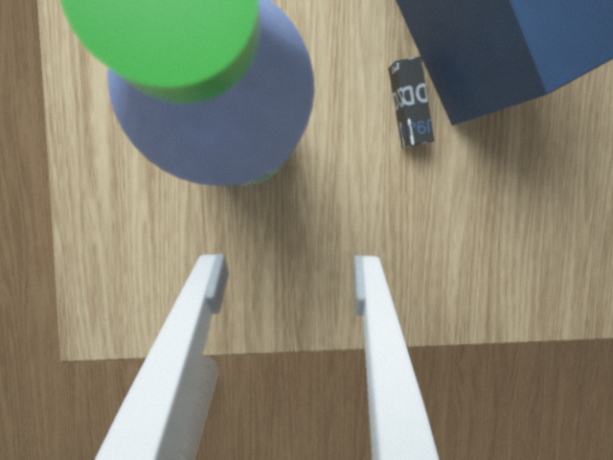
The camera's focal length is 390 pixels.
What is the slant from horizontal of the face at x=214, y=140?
about 66 degrees
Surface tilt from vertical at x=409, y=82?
about 90 degrees
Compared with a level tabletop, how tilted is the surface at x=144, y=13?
about 0 degrees
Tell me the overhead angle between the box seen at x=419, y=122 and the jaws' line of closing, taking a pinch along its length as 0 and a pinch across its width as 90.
about 78 degrees
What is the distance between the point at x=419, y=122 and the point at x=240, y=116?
about 18.2 cm
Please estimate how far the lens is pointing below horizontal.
about 82 degrees
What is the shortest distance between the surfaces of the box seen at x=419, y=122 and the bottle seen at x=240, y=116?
about 7.2 cm
